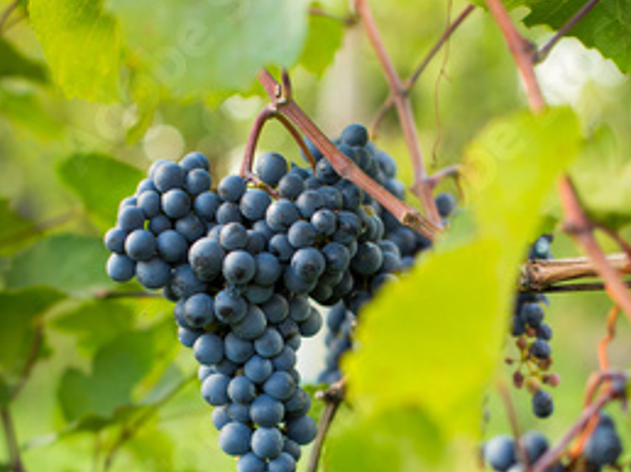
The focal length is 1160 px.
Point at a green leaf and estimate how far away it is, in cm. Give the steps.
Position in the image: (463, 282)
Edges: (399, 404), (558, 108)
Apparent size = sqrt((558 - 399)^2 + (404 - 108)^2) = 336 px
Physical size: about 9.7 cm
Depth = focal length * physical size / apparent size = 1160 * 9.7 / 336 = 33.5 cm
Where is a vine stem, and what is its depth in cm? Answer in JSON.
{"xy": [394, 91], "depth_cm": 55.4}
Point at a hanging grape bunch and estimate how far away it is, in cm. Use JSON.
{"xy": [262, 287], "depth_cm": 51.8}
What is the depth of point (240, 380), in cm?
52.8
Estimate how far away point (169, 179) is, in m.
0.525
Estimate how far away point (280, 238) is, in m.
0.515
